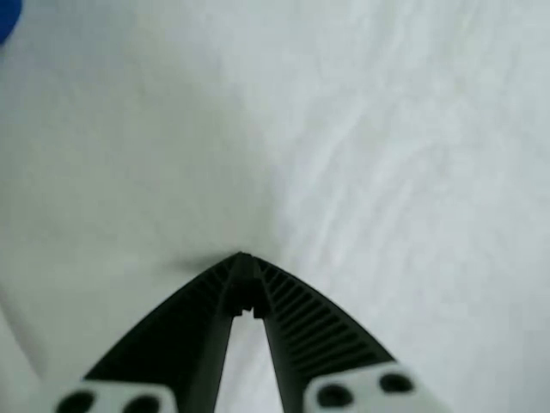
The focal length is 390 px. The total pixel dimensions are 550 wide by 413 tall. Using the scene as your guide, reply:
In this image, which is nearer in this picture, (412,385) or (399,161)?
(412,385)

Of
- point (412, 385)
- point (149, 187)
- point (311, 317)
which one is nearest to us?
point (412, 385)

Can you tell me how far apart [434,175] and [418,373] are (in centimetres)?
6.7

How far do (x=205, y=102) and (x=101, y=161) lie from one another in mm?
37

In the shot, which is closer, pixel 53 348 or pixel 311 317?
pixel 311 317

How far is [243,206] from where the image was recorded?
0.121 m

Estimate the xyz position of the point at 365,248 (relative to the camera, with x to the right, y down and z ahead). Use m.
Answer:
(0.029, 0.013, 0.124)

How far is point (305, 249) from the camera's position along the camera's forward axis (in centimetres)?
12.4

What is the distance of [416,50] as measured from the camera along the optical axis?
4.38 inches

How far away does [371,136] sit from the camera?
0.382ft

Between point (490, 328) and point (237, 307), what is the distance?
0.276ft

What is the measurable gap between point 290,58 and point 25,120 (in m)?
0.081

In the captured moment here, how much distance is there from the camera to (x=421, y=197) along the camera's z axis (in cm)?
12.0

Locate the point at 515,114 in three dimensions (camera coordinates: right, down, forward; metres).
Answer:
(0.071, -0.028, 0.115)

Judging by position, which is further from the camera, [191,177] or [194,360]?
[191,177]

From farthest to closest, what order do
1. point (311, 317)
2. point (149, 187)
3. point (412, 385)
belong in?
point (149, 187) > point (311, 317) > point (412, 385)

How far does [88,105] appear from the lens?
115mm

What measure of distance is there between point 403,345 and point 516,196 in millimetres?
59

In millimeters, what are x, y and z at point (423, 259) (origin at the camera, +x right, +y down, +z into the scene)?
(47, 16, 124)

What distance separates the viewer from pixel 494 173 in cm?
11.8

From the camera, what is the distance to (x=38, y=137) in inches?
4.62

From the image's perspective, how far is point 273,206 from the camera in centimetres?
12.1

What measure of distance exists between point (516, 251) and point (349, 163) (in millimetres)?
61
